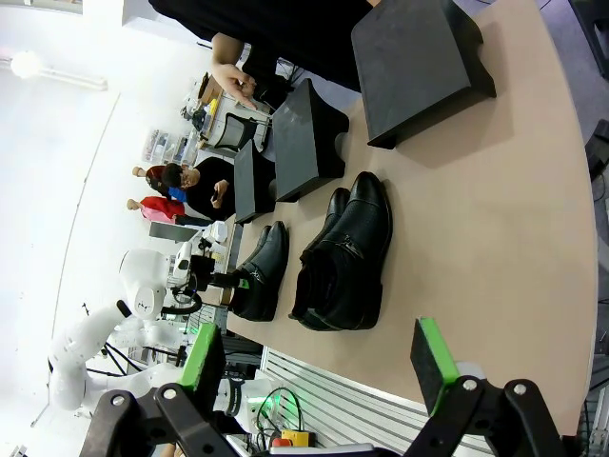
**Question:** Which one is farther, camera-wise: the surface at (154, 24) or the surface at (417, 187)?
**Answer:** Between the surface at (154, 24) and the surface at (417, 187), the greater distance from the camera belongs to the surface at (154, 24).

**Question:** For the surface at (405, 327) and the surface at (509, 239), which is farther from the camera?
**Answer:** Given the surface at (405, 327) and the surface at (509, 239), the farther one from the lens is the surface at (405, 327).

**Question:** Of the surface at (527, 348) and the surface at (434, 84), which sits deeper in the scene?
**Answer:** Of the surface at (527, 348) and the surface at (434, 84), the more remote from the camera is the surface at (434, 84).

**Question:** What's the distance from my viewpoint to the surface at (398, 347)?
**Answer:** In camera coordinates, the surface at (398, 347) has a depth of 0.455 m.

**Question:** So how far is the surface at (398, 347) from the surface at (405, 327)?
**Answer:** Measured in 3D, the distance from the surface at (398, 347) to the surface at (405, 327) is 0.031 m.

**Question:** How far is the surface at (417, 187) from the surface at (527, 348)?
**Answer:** The 3D distance between the surface at (417, 187) and the surface at (527, 348) comes to 0.295 m.

